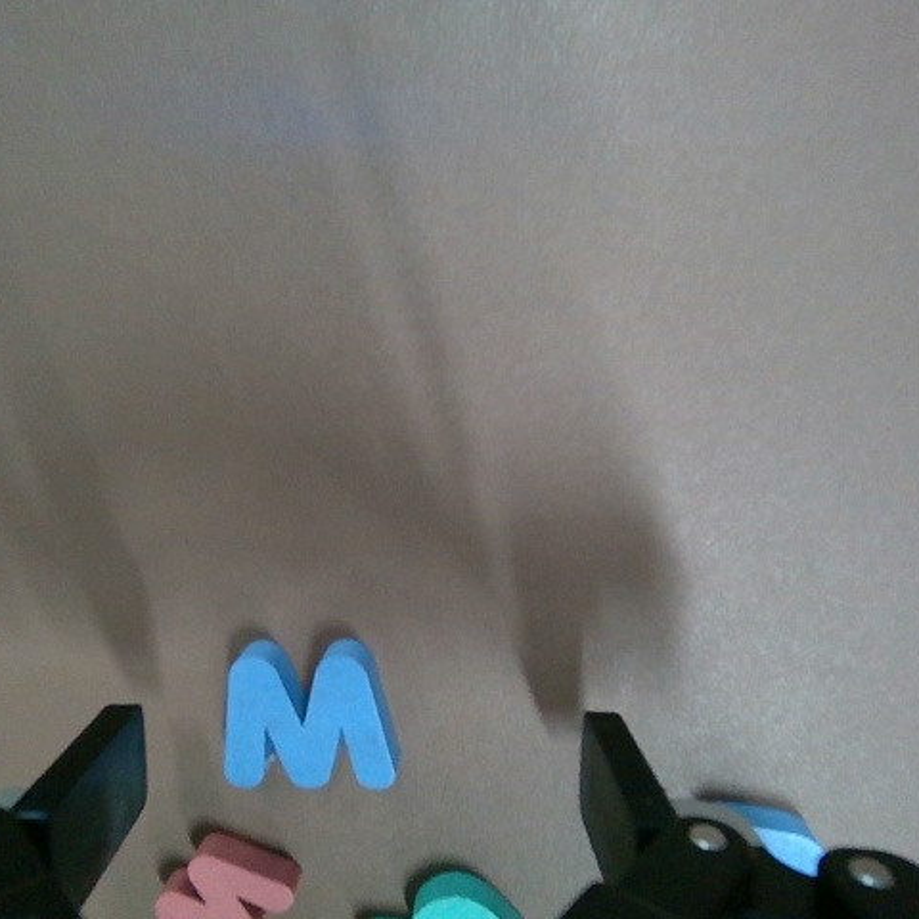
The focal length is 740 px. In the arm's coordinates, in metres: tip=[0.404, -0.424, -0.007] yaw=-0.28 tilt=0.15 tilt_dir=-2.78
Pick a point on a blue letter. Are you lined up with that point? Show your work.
Blue letter: pixel (272, 718)
Where the gripper would land: (365, 748)
Error right in the picture ≈ -0.020 m
Error up in the picture ≈ 0.009 m
Picture right, in the arm's axes = (cos(yaw), sin(yaw)) = (cos(-0.28), sin(-0.28)) = (0.961, -0.276)
Picture up, in the arm's axes = (-sin(yaw), cos(yaw)) = (0.276, 0.961)
Move = error right × picture right + error up × picture up = -0.020 × (0.961, -0.276) + 0.009 × (0.276, 0.961) = (-0.017, 0.014) m
Goal = tip + move = (0.404, -0.424) + (-0.017, 0.014) = (0.387, -0.410) m
Distance to move = √((-0.017)² + 0.014²) = 0.022 m
Lined up (within 0.02 m)? 0.022 ≥ 0.02, so no
